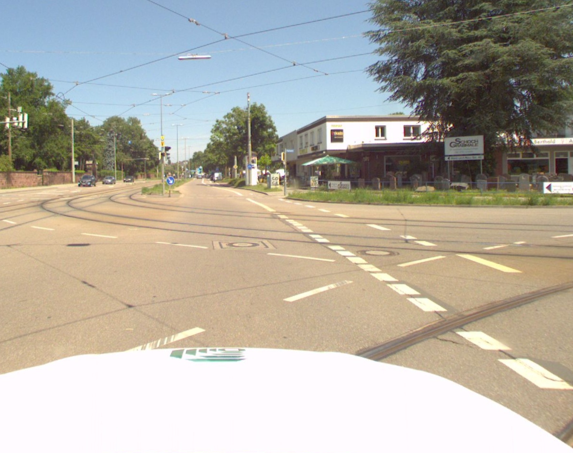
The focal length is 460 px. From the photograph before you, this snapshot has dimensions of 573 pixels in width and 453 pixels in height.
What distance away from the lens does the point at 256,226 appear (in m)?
13.5

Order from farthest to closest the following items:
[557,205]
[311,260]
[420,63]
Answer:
[420,63] > [557,205] > [311,260]

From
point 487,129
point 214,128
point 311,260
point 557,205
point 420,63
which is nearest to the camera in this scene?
point 311,260

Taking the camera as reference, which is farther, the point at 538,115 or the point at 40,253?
the point at 538,115

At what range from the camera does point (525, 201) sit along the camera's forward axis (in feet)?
79.9

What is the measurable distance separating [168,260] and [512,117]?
3081 centimetres

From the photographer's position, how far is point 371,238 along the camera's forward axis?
36.7 ft

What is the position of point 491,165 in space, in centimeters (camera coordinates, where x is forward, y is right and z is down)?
(3527, 1382, -438)

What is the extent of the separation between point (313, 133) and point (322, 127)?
167 inches

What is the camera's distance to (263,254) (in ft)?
28.0

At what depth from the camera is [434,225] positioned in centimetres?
1451

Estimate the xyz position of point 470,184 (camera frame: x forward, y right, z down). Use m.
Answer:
(31.70, 11.16, -2.78)

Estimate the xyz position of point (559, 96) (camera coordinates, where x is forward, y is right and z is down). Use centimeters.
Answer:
(3340, 1739, -863)

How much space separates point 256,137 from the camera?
5963 cm

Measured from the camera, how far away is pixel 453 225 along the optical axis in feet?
47.3

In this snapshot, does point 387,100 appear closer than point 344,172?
Yes

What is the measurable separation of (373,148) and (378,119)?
5.06 m

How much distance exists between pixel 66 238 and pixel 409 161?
38033 millimetres

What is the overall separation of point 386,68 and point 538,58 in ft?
35.2

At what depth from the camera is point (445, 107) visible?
31579mm

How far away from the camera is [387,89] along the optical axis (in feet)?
112

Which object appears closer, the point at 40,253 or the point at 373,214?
the point at 40,253

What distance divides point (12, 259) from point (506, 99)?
117 feet
